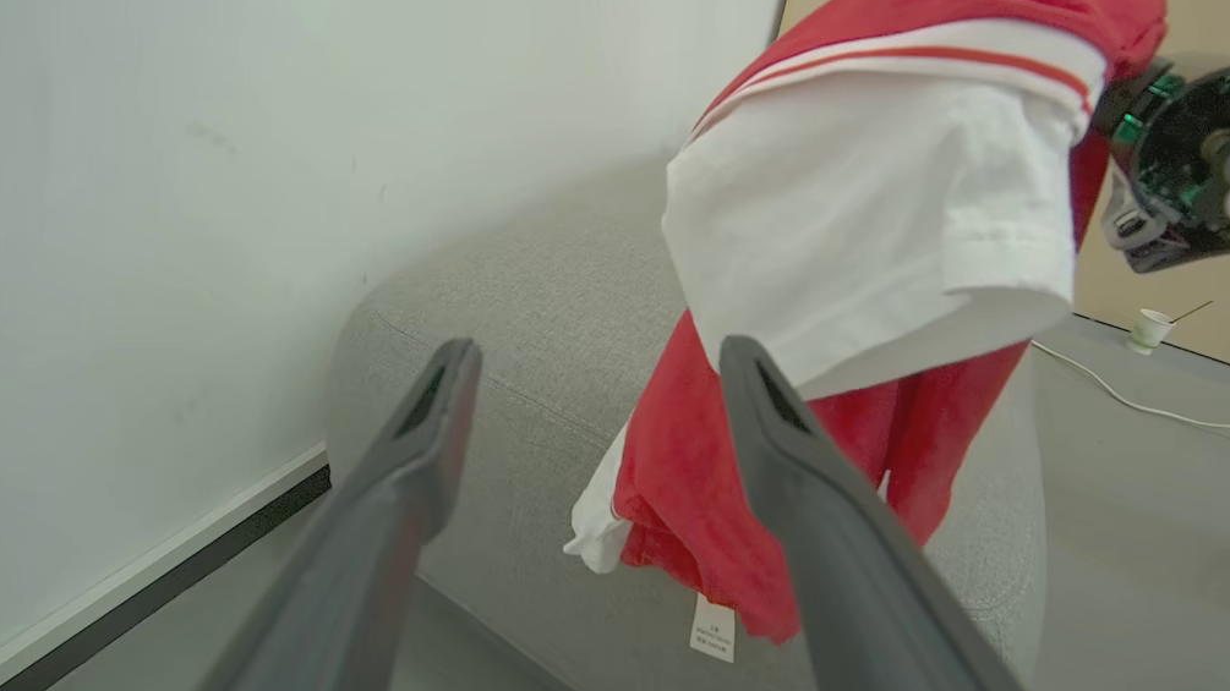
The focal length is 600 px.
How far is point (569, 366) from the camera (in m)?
0.453
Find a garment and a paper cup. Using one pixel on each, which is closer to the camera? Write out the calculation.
Garment: at (881, 187), depth ≈ 16.2 cm
Paper cup: at (1148, 344), depth ≈ 114.5 cm
Depths: 16.2 < 114.5
Closer: garment
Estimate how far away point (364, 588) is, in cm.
6.4
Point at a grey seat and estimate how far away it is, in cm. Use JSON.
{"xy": [555, 285], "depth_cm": 53.3}
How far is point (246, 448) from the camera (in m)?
0.605
